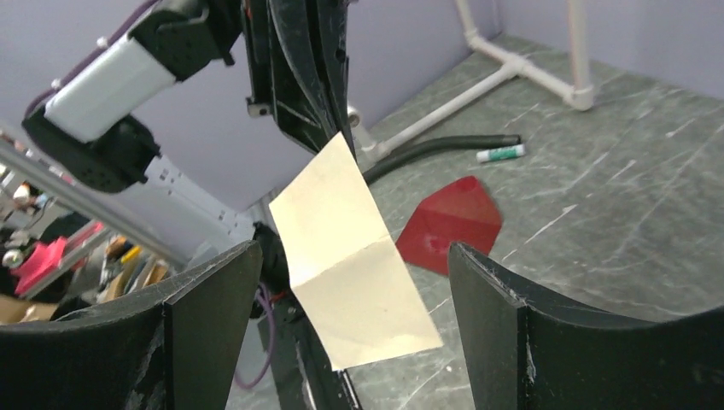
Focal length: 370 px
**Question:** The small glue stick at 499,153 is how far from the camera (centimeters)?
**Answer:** 67.1

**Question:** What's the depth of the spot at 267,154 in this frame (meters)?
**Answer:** 0.894

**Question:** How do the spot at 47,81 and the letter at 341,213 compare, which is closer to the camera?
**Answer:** letter at 341,213

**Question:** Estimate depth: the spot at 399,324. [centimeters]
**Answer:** 22.0

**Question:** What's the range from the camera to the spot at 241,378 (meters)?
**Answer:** 0.639

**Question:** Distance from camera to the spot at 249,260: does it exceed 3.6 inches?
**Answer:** yep

